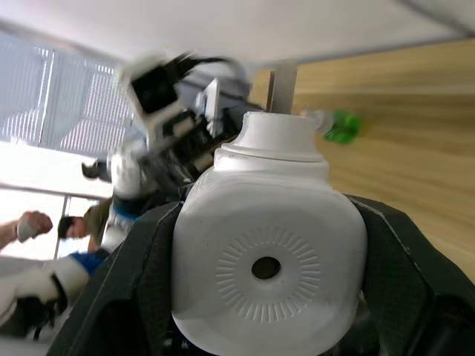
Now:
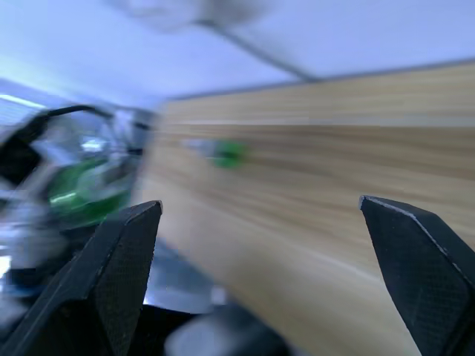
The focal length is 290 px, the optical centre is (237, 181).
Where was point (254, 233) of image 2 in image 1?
hidden
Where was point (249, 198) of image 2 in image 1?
[368, 179]
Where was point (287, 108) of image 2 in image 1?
[431, 75]
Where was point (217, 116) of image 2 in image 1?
[329, 83]
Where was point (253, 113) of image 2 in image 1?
[379, 81]
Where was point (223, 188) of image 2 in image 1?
[335, 165]
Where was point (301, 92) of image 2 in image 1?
[457, 54]
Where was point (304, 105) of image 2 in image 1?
[460, 71]
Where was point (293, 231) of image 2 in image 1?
[430, 225]
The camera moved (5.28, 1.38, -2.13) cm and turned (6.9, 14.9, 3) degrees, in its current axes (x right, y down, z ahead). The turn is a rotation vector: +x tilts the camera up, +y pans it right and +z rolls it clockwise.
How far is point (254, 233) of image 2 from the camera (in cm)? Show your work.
Match in image 1: hidden, so can't triangulate
Estimated depth ≈ 40.1 cm
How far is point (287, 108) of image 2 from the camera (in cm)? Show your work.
Match in image 1: (431, 75)
Lens distortion: too large to triangulate
Estimated depth ≈ 39.4 cm
